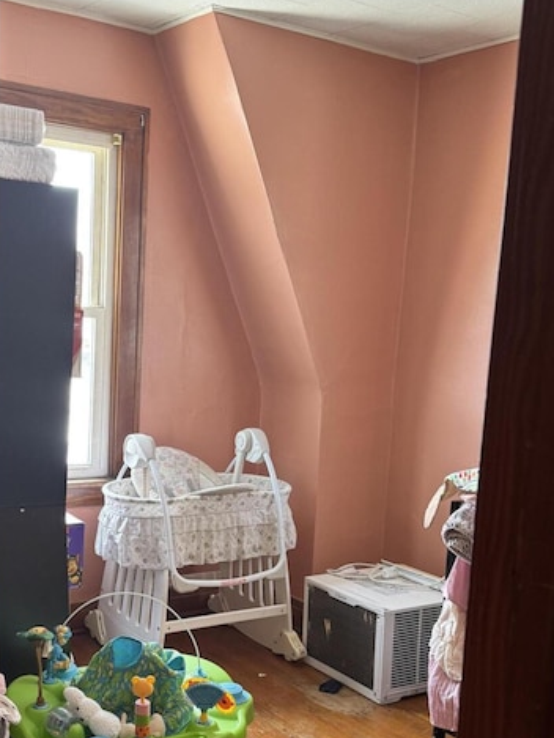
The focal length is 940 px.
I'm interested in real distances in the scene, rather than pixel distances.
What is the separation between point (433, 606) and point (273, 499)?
0.73 m

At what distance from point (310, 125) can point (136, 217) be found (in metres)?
0.78

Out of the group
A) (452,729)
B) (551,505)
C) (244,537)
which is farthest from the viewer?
(244,537)

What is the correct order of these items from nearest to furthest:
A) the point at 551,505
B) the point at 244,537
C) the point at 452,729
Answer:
the point at 551,505
the point at 452,729
the point at 244,537

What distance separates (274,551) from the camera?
12.1 ft

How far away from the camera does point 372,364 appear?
4179 millimetres

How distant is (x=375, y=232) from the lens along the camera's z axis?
13.5 feet

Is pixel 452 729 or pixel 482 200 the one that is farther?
pixel 482 200

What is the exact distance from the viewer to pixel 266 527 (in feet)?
12.0

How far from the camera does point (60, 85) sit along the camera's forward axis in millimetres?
3618

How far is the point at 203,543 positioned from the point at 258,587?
47 centimetres

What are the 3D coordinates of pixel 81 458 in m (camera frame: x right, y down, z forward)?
(-0.82, 0.37, 3.86)

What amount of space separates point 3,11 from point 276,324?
1.61m

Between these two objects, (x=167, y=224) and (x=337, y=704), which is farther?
(x=167, y=224)

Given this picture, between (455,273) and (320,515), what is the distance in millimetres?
1156

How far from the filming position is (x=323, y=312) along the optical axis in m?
3.96

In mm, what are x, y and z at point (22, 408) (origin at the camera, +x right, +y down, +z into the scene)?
(-739, 114, 2681)

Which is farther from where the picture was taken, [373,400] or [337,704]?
[373,400]

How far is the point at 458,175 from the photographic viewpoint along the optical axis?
4.00 metres

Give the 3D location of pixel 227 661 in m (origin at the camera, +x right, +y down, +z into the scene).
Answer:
(-0.19, 1.16, 3.65)

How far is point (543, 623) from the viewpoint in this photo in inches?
22.5

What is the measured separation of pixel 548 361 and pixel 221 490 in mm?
2998

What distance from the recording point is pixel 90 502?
12.6ft
